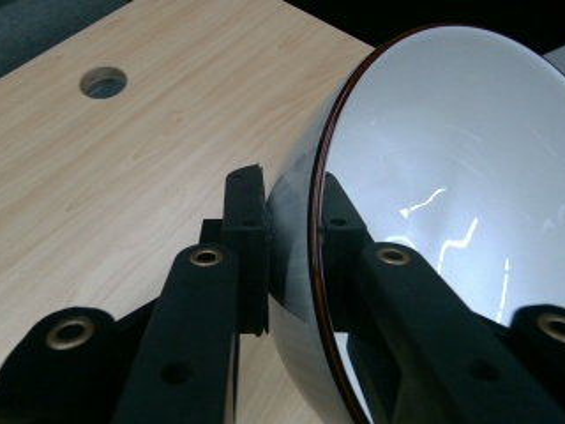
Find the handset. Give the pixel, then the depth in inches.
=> This photo doesn't show any handset.
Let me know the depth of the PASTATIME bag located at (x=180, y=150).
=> I can't see the PASTATIME bag here.
